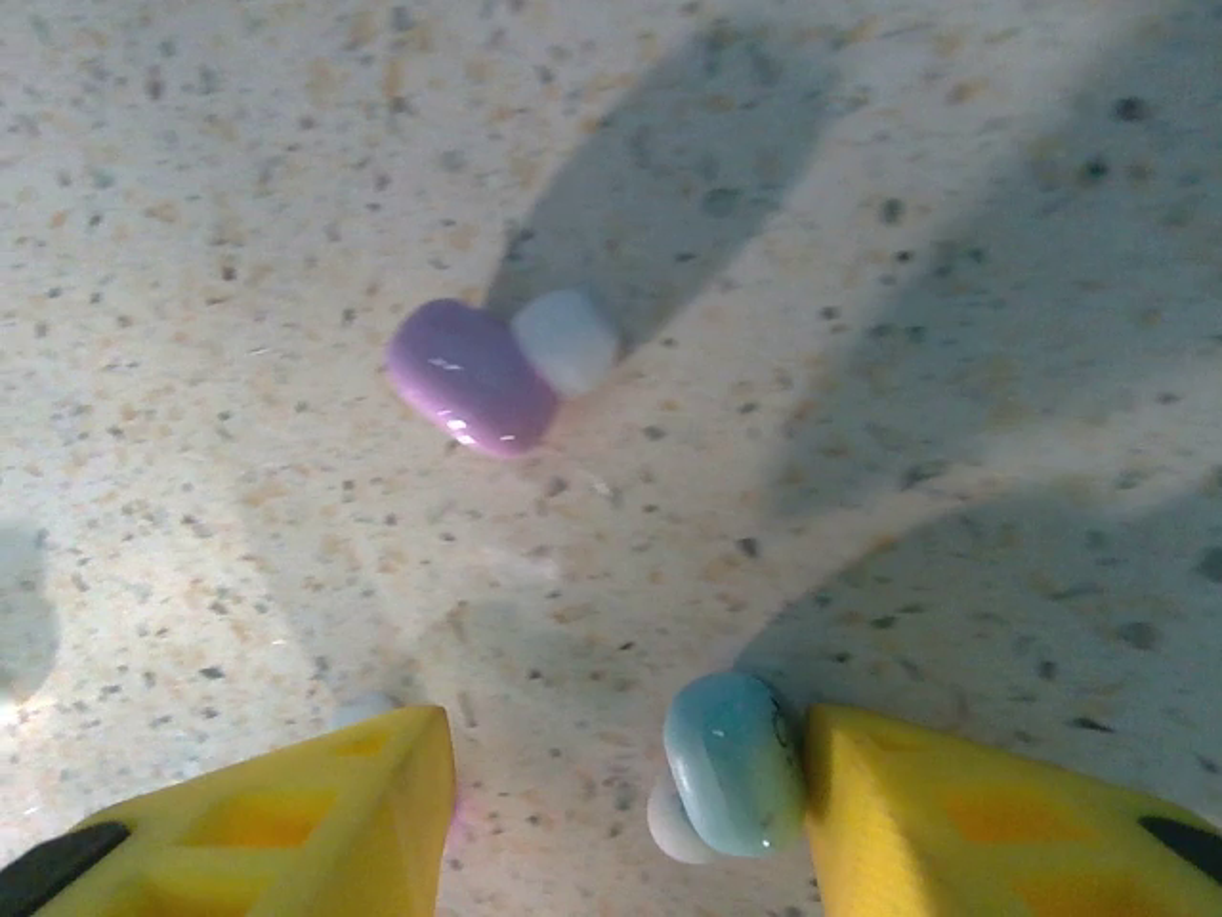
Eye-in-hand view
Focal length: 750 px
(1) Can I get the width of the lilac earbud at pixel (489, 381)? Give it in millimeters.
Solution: The lilac earbud at pixel (489, 381): about 21 mm.
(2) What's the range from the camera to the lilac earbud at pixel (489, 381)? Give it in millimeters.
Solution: About 82 mm from the camera.
